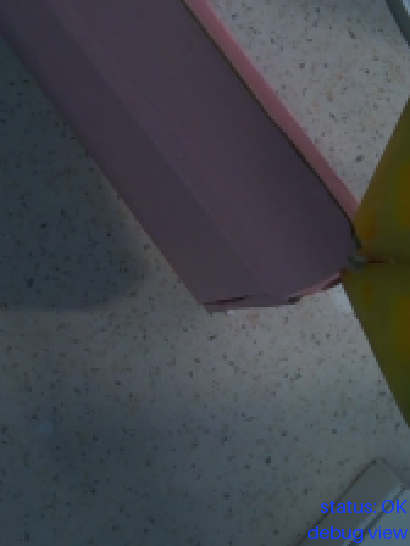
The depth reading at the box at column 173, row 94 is 0.103m.
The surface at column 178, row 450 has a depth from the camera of 0.232m.
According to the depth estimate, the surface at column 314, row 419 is 0.244m from the camera.
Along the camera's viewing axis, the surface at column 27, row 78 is 0.225m out.
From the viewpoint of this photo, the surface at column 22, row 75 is 0.224m away.
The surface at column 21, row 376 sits 0.220m from the camera.
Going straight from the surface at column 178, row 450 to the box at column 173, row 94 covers 0.186m.
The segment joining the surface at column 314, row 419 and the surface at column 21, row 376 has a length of 0.156m.
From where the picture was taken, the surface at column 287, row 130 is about 0.091m away.
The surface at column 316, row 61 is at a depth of 0.251m.
